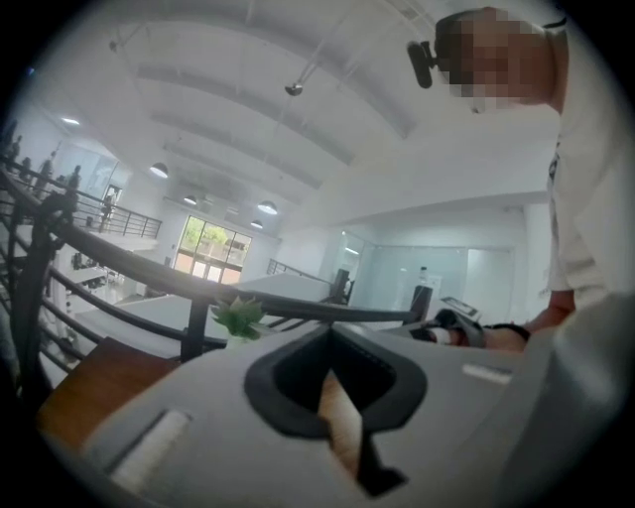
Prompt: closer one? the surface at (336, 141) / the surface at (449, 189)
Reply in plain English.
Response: The surface at (449, 189), it seems.

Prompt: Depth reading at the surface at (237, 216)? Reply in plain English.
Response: Somewhere near 5.71 meters.

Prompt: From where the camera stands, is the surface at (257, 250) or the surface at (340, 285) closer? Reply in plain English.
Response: the surface at (340, 285)

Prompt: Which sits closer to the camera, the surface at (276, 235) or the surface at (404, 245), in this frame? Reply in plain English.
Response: Looks like the surface at (404, 245).

